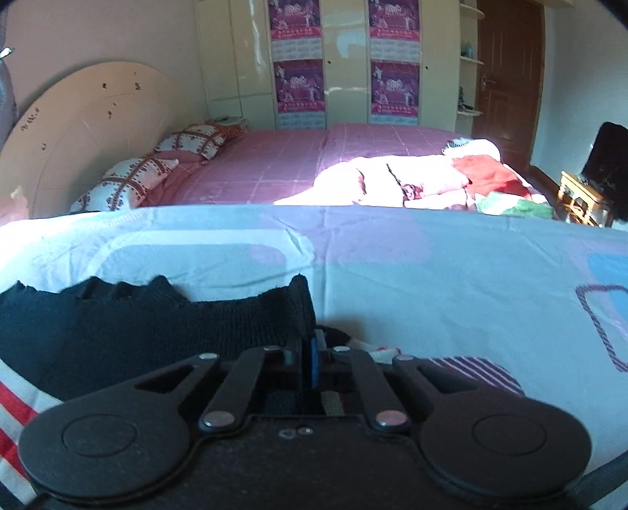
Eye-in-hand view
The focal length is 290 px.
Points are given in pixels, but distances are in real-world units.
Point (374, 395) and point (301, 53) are 245.6 centimetres apart.
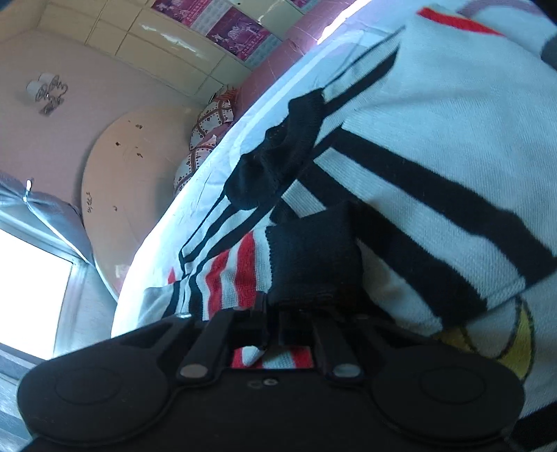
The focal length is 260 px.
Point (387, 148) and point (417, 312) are 10.5 centimetres apart.
